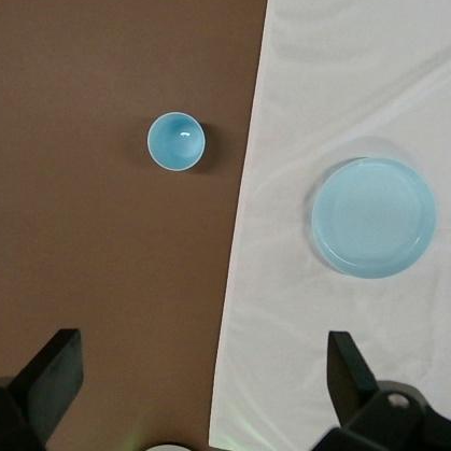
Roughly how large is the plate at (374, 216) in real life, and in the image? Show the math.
Physical size ≈ 18.6 cm
Opposite edges: (311, 218), (436, 218)
Apparent size = 436 − 311 = 125 px
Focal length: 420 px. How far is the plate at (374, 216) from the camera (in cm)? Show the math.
Distance from the camera = focal length × physical size ÷ apparent size = 420 × 18.6 ÷ 125 = 62.5 cm
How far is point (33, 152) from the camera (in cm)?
64.4
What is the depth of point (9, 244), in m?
0.67
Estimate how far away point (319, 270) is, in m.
0.65
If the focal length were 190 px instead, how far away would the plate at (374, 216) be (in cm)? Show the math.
Distance from the camera = focal length × physical size ÷ apparent size = 190 × 18.6 ÷ 125 = 28.3 cm
